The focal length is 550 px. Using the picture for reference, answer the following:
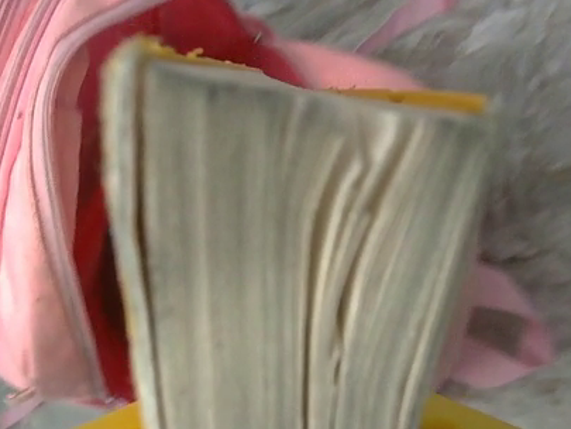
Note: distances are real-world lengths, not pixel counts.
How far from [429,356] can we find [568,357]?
11.83 inches

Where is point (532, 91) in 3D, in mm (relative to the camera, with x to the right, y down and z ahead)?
(177, -88, 390)

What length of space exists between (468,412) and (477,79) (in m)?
0.396

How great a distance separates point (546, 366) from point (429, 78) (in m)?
0.246

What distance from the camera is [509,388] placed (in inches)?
12.86

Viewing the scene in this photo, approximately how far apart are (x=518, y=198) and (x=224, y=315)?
352 mm

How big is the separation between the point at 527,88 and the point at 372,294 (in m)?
0.391

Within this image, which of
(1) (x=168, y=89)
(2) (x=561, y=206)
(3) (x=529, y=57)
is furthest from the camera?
(3) (x=529, y=57)

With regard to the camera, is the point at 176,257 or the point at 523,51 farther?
the point at 523,51

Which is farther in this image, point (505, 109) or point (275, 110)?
point (505, 109)

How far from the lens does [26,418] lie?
666 mm

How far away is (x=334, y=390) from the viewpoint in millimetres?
55

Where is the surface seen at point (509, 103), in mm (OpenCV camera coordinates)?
(163, -81, 398)

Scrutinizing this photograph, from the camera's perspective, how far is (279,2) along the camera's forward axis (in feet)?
2.164

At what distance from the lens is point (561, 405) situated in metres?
0.305

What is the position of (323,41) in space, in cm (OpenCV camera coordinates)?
(4.0, -18.3, 57.3)

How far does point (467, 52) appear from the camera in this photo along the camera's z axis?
0.441 m

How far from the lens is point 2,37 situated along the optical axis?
0.897ft

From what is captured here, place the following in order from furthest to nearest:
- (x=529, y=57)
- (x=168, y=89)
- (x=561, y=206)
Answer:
(x=529, y=57), (x=561, y=206), (x=168, y=89)

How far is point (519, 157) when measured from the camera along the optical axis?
0.377 m

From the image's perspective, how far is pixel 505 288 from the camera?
13.58 inches

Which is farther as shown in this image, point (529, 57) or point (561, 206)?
point (529, 57)

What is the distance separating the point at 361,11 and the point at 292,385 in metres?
0.548
